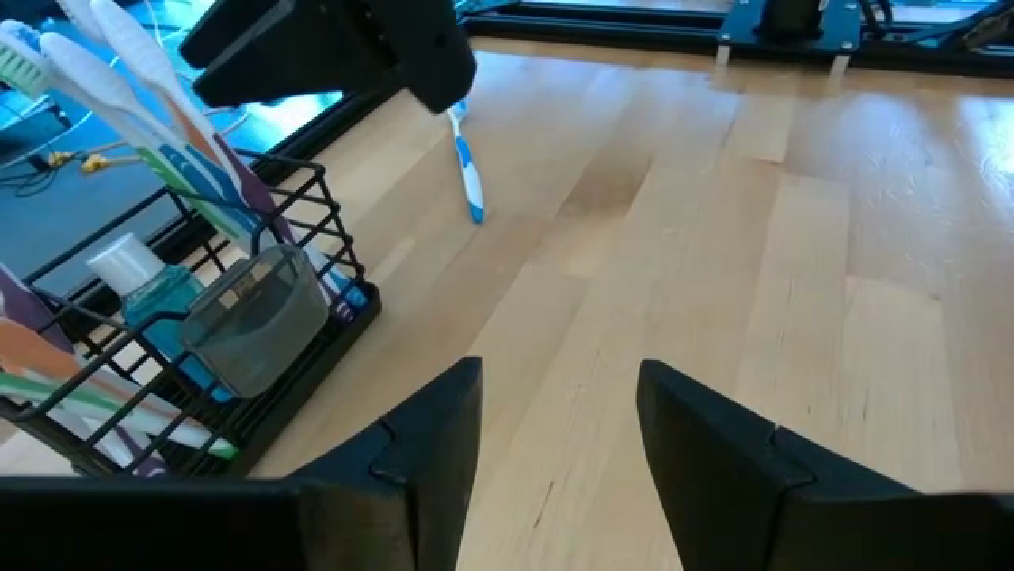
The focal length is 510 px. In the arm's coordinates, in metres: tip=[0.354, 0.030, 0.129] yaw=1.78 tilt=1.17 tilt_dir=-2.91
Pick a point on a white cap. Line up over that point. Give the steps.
White cap: pixel (129, 264)
Where the gripper would land: below the image
Error right in the image ≈ -0.187 m
Error up in the image ≈ 0.108 m
Image right, in the arm's axes = (cos(yaw), sin(yaw)) = (cos(1.78), sin(1.78)) = (-0.208, 0.978)
Image up, in the arm's axes = (-sin(yaw), cos(yaw)) = (-0.978, -0.208)
Move = error right × image right + error up × image up = -0.187 × (-0.208, 0.978) + 0.108 × (-0.978, -0.208) = (-0.067, -0.205) m
New position = tip + move = (0.354, 0.030) + (-0.067, -0.205) = (0.287, -0.175) m
Distance to move = √((-0.067)² + (-0.205)²) = 0.216 m
Lined up before moving (within 0.02 m)? 0.216 ≥ 0.02, so no
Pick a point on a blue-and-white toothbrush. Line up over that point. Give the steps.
Blue-and-white toothbrush: pixel (472, 184)
Where the gripper would land: below the image
Error right in the image ≈ -0.049 m
Error up in the image ≈ 0.280 m
Image right, in the arm's axes = (cos(yaw), sin(yaw)) = (cos(1.78), sin(1.78)) = (-0.208, 0.978)
Image up, in the arm's axes = (-sin(yaw), cos(yaw)) = (-0.978, -0.208)
Move = error right × image right + error up × image up = -0.049 × (-0.208, 0.978) + 0.280 × (-0.978, -0.208) = (-0.264, -0.106) m
New position = tip + move = (0.354, 0.030) + (-0.264, -0.106) = (0.090, -0.076) m
Distance to move = √((-0.264)² + (-0.106)²) = 0.284 m
Lined up before moving (within 0.02 m)? 0.284 ≥ 0.02, so no
